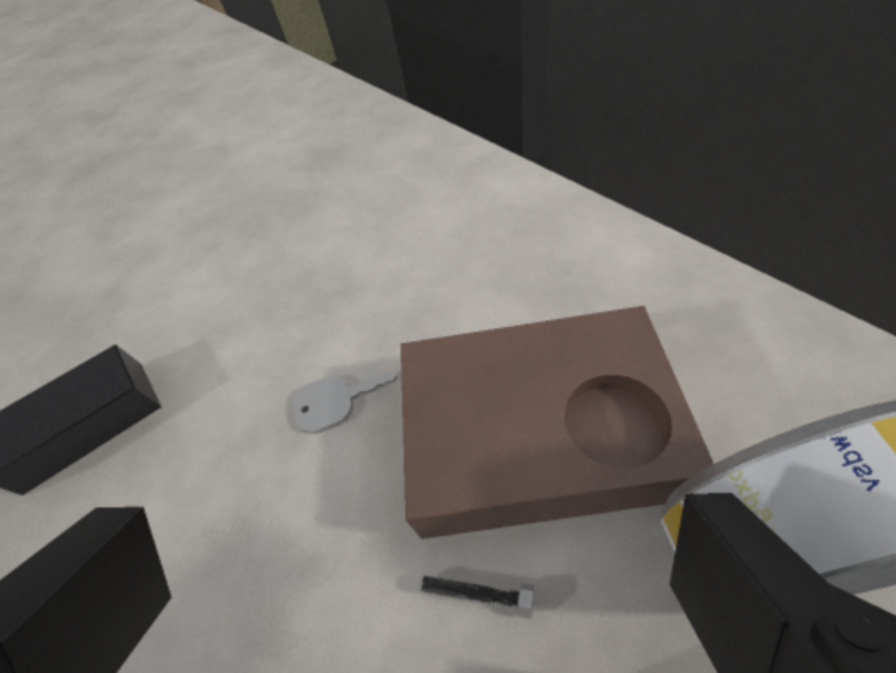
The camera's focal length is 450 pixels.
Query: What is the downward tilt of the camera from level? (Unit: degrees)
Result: 52
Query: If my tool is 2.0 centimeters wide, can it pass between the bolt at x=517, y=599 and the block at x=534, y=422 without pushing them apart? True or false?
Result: false
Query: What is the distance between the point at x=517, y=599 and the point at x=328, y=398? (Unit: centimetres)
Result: 12.2
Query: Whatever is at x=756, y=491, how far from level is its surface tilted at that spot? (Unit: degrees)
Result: 47
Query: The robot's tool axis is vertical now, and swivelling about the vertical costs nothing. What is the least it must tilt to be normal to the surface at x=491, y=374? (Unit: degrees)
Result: 0
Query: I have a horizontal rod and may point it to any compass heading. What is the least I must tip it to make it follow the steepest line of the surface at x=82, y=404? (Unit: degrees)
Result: 0
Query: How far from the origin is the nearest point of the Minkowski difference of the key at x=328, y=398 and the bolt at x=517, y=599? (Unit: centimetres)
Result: 8.0
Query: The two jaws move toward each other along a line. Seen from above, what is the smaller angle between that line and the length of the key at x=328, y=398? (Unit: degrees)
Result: 21
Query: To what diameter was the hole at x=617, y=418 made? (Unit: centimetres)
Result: 3.9
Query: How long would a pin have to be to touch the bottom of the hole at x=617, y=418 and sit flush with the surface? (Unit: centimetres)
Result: 0.9
